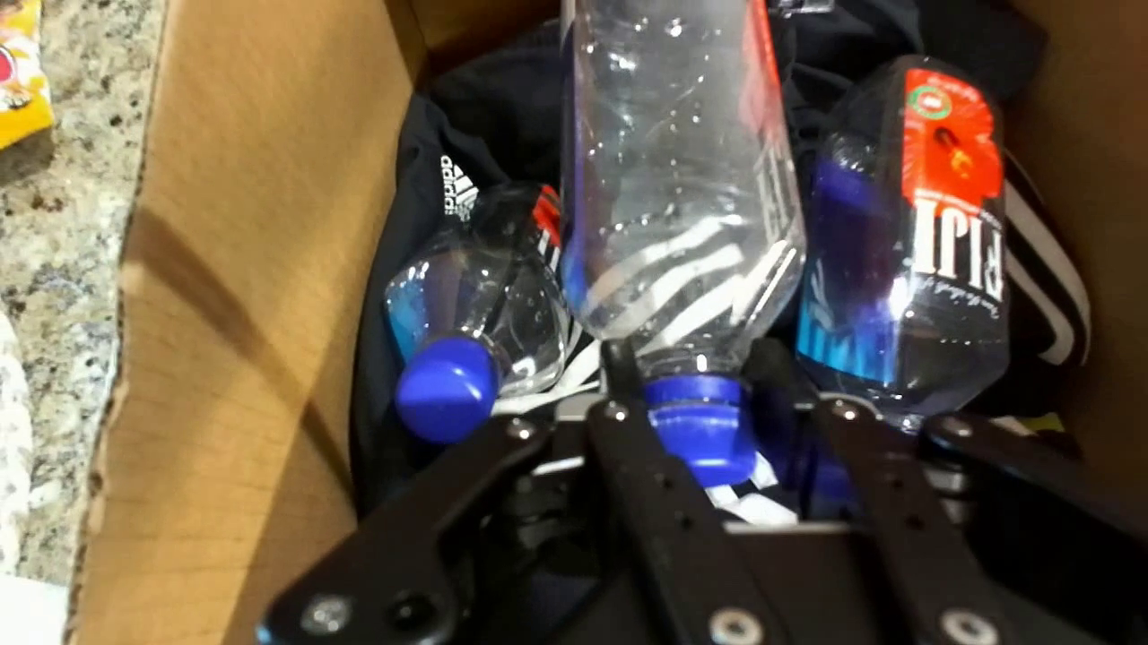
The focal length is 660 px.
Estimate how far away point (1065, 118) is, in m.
0.302
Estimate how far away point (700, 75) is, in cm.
17.5
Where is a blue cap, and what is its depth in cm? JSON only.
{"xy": [448, 382], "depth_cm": 20.0}
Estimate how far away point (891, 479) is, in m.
0.101
